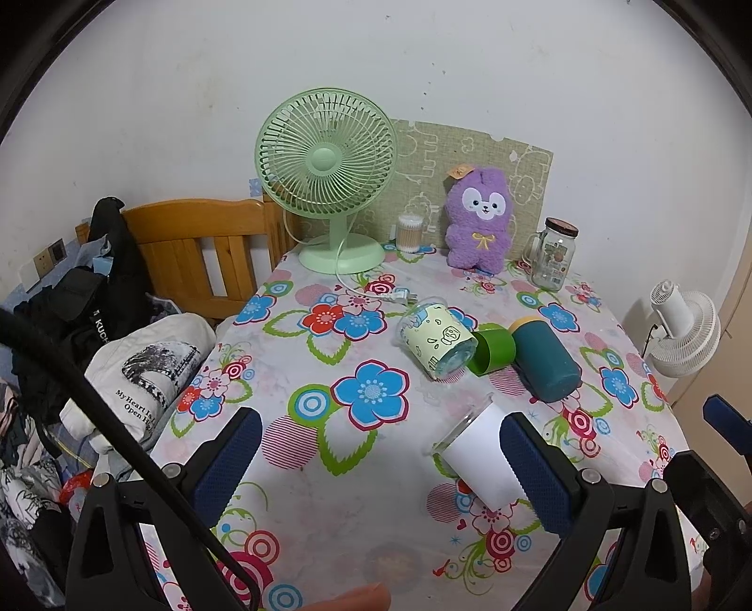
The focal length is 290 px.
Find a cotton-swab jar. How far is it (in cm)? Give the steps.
Pixel: (408, 223)
Endpoints: (407, 252), (411, 213)
Size in the image = √((411 − 407)² + (252 − 213)²) = 39 px
Real size ≈ 8.6 cm
Depth = focal length × real size ÷ size in the image = 290 × 8.6 ÷ 39 = 63.9 cm
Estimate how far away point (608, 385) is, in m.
0.325
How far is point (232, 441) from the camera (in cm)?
8.5
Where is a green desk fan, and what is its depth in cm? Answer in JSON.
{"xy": [327, 145], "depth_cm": 34.8}
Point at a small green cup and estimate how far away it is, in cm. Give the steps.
Pixel: (494, 353)
Endpoints: (485, 329), (494, 371)
Size in the image = √((494 − 485)² + (371 − 329)²) = 43 px
Real size ≈ 5.1 cm
Depth = focal length × real size ÷ size in the image = 290 × 5.1 ÷ 43 = 34.4 cm
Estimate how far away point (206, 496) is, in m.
0.063
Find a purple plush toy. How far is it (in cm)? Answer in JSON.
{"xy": [479, 202], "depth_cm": 50.9}
